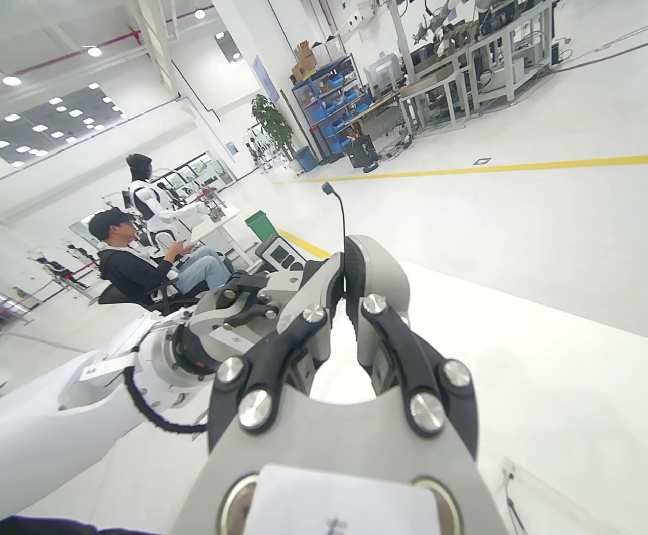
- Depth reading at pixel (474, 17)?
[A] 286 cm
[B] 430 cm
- A
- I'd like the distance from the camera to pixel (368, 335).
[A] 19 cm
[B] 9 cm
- B
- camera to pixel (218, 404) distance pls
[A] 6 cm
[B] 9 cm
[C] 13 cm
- A
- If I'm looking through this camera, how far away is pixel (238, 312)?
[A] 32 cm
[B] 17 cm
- B
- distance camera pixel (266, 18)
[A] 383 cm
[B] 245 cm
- A
